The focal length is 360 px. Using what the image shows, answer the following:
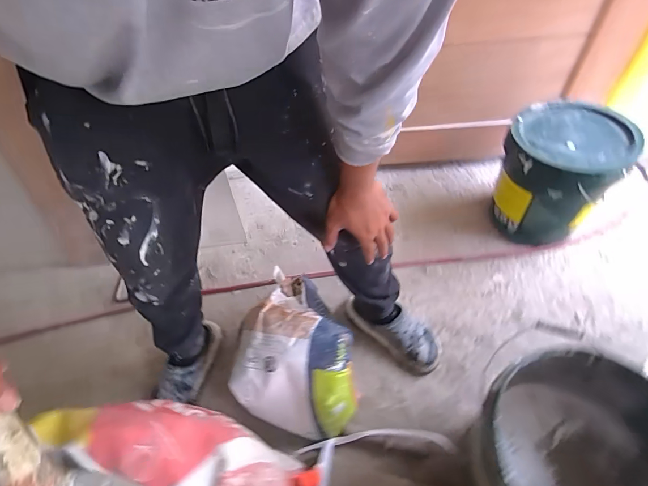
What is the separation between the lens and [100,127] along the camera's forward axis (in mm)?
445

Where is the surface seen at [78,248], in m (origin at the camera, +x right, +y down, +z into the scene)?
(-0.792, 0.019, 1.150)

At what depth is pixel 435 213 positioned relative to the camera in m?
1.29

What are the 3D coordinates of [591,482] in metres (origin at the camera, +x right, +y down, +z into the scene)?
(0.490, 0.438, 0.653)

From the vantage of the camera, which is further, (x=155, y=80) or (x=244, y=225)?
(x=244, y=225)

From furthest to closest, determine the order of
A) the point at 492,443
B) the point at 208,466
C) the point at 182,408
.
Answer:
the point at 182,408
the point at 492,443
the point at 208,466

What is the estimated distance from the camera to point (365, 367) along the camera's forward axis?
3.052ft

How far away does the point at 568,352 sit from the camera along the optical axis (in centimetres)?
58.7

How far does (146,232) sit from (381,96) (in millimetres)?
414

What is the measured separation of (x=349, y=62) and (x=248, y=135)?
223 mm

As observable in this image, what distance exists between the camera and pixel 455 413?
83.0 centimetres

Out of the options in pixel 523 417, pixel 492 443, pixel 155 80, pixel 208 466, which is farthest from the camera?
pixel 523 417

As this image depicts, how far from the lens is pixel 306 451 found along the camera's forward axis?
804 millimetres

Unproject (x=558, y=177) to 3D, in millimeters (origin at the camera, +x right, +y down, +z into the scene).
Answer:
(590, -165, 898)

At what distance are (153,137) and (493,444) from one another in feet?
2.15

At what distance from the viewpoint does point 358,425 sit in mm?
832

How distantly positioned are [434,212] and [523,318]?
47.8cm

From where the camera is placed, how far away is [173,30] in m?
0.24

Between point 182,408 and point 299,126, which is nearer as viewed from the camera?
point 299,126

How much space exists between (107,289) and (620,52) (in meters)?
1.66

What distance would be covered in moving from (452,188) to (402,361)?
708 mm

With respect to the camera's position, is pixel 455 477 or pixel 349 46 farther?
pixel 455 477

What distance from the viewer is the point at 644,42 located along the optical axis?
1.03 metres
